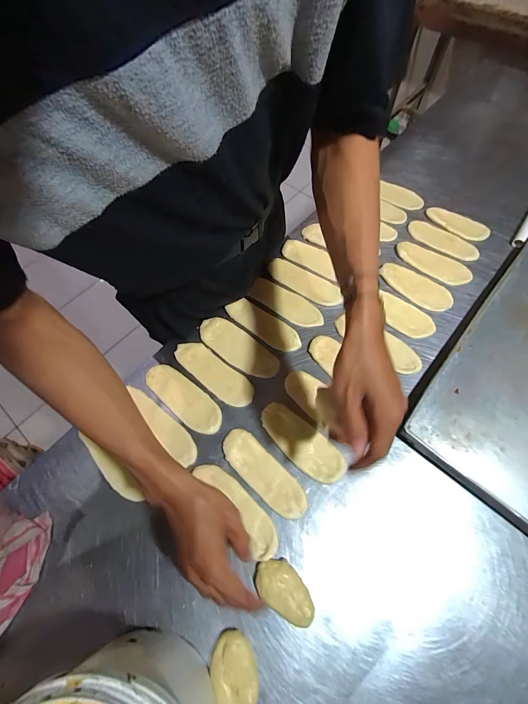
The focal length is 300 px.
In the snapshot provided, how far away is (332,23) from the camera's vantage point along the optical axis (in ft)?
0.730

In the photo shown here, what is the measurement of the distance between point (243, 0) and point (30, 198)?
0.188 m

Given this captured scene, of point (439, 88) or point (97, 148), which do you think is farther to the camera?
point (439, 88)

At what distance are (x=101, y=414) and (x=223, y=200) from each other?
267 millimetres

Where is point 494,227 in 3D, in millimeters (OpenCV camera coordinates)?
(535, -288, 696)

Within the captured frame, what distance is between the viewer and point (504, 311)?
60.2 centimetres

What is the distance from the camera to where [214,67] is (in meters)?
0.208

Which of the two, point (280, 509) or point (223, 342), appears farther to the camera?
point (223, 342)

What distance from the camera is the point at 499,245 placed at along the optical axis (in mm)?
663

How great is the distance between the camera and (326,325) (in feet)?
1.933

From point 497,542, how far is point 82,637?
58.6 cm

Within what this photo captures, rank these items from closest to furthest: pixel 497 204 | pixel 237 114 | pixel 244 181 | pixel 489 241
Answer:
pixel 237 114, pixel 244 181, pixel 489 241, pixel 497 204

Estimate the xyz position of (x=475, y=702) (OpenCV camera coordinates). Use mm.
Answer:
(257, 426, 365)

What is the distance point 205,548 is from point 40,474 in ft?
1.124

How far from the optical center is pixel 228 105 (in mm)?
238

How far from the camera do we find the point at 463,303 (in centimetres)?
60.2

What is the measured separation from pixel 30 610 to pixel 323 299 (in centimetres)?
65.7

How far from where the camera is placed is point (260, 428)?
1.640 feet

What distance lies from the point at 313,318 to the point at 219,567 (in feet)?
1.395

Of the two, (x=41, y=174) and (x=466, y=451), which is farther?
(x=466, y=451)

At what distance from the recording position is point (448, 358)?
1.793 ft

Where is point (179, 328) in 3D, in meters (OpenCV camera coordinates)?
(-0.146, -0.041, 0.520)

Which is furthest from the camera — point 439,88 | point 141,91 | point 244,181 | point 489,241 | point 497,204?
point 439,88
